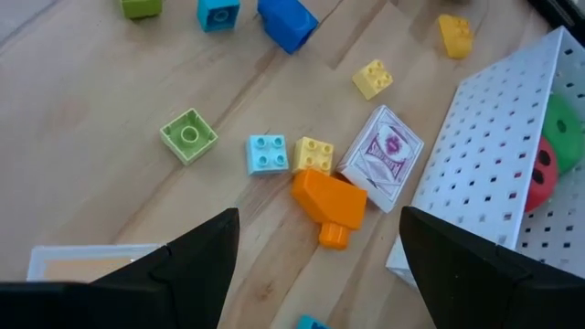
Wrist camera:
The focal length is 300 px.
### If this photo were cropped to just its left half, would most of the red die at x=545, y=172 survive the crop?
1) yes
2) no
2

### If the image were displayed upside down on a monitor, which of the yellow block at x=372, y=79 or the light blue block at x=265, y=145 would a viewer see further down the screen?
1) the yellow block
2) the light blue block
1

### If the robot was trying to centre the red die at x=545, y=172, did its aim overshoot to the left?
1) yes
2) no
1

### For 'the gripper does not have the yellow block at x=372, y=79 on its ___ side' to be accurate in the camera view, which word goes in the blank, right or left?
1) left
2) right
1

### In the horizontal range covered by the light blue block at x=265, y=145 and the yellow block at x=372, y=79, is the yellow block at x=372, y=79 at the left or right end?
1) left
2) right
2

